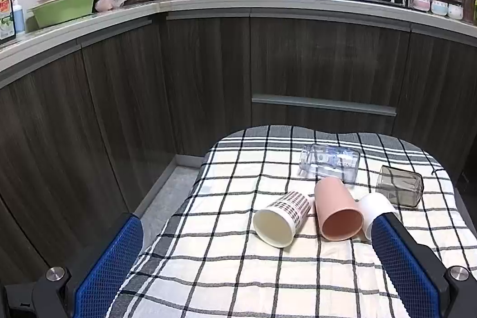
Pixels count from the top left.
Prompt: I need to know which of the pink cup @ [337, 209] and the kitchen counter @ [306, 4] is farther from the camera.
Response: The kitchen counter

Prompt: Tell me the actual length of the patterned paper cup @ [283, 218]. In metres, please.
Response: 0.101 m

Prompt: So how far is the pink cup @ [337, 209] from the kitchen counter @ [306, 4], in metres?
Response: 0.731 m

Prompt: From where the camera stands, is the checked cloth @ [260, 304] or the patterned paper cup @ [283, 218] closer?
Response: The checked cloth

